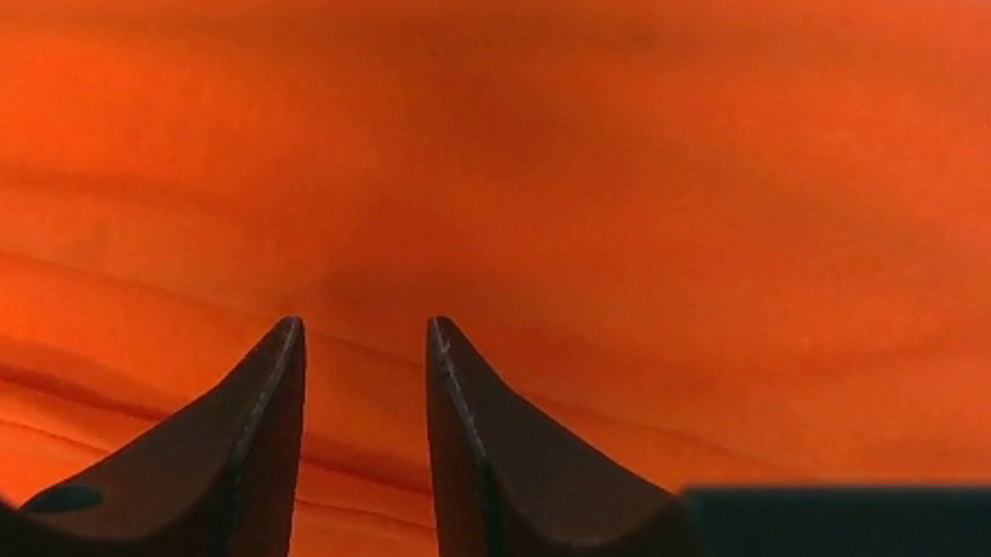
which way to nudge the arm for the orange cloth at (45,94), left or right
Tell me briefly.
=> I'd say left.
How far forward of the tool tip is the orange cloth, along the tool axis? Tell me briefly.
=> Approximately 53 millimetres.
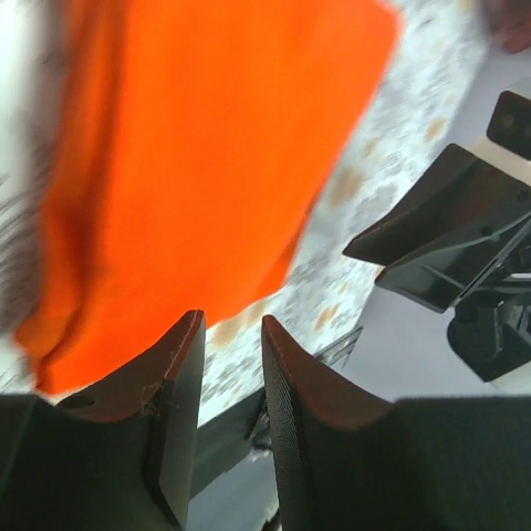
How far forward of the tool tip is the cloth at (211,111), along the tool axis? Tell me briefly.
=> Approximately 88 millimetres.
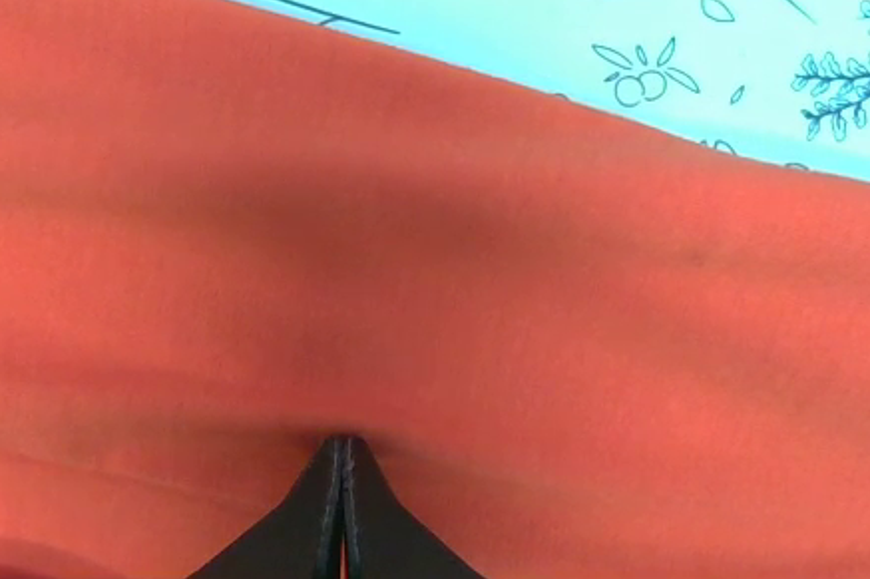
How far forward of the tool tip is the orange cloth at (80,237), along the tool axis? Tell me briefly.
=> Approximately 27 millimetres.
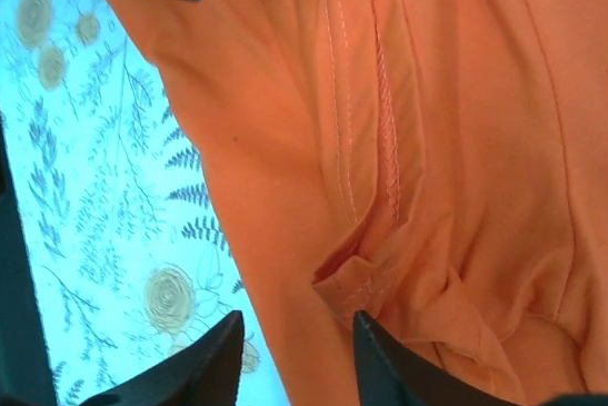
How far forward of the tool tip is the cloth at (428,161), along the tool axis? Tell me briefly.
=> Approximately 48 millimetres.
